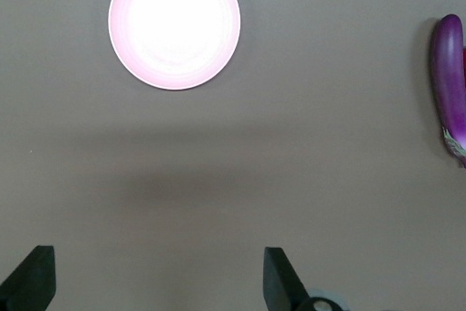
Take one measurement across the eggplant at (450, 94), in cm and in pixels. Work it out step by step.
Physical size ~ 22.3 cm
Opposite edges: (443, 18), (457, 156)
Apparent size = sqrt((457 - 443)**2 + (156 - 18)**2) = 139 px
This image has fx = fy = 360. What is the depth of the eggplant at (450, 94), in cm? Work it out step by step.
Depth = focal length * physical size / apparent size = 360 * 22.3 / 139 = 57.8 cm
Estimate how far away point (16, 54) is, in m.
0.560
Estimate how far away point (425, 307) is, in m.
0.635
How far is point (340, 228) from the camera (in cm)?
60.9
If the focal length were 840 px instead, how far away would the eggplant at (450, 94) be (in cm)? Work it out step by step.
Depth = focal length * physical size / apparent size = 840 * 22.3 / 139 = 134.8 cm
